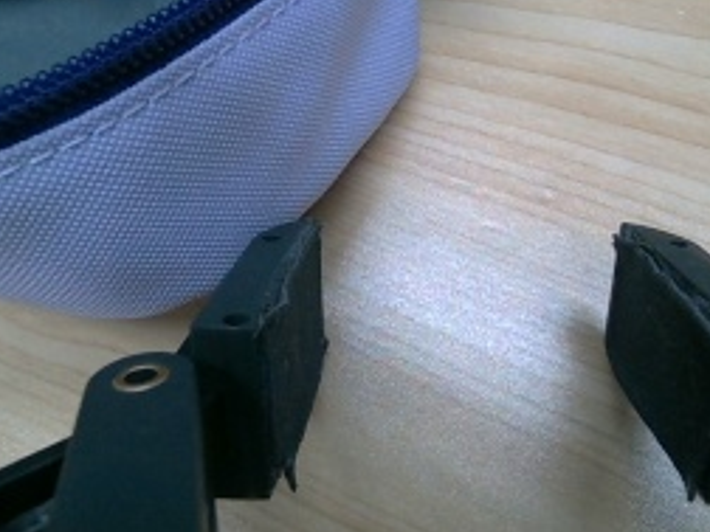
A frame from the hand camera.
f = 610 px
Query: So how far away from us is the spot at (240, 448) in this picture, in cm? Round it. Leave out the unit.
Result: 7
Query: Does the spot at (666, 508) lie beyond 5.1 centimetres of the camera?
Result: Yes
Query: Give me the depth of the spot at (457, 201). Answer in cm. Round it. Leave out the unit.
Result: 12
